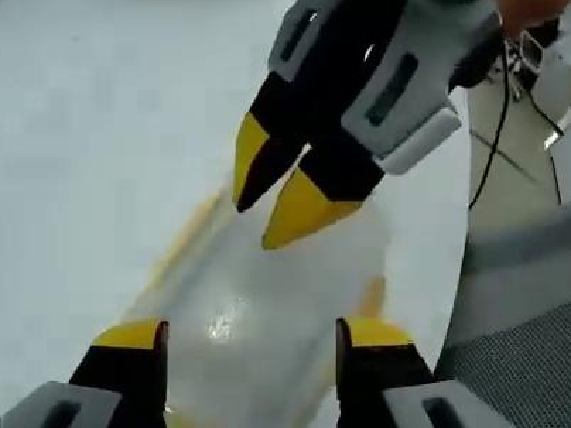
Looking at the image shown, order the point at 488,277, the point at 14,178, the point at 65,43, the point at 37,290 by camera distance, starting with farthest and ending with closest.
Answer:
the point at 65,43 > the point at 488,277 > the point at 14,178 > the point at 37,290

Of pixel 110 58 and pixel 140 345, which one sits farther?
pixel 110 58

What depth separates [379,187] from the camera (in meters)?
0.296

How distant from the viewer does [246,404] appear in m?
0.183

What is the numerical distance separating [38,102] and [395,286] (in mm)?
457

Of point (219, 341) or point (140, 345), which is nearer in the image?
point (140, 345)

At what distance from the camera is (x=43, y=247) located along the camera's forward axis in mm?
198

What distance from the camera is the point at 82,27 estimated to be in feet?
1.158

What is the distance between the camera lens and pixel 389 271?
254mm

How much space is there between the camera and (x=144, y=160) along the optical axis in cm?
25.9

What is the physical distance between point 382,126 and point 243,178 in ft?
0.256

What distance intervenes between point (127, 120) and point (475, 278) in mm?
427

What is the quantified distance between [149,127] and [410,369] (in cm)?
30.1

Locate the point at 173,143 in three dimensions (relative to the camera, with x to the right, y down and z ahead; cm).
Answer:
(-11.0, -6.8, 27.4)

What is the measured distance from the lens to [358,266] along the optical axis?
252mm

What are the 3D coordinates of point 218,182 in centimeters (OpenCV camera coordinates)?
(-6.0, -2.7, 26.3)

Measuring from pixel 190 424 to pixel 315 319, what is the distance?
12.5 centimetres

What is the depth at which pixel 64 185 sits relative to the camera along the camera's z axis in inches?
8.99

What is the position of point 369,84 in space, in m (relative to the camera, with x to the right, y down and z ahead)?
(0.028, -0.042, 0.090)

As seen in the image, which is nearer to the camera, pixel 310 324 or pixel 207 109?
pixel 310 324

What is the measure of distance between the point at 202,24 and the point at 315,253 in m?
0.387

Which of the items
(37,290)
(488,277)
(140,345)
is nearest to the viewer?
(140,345)

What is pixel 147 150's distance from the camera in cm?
26.5
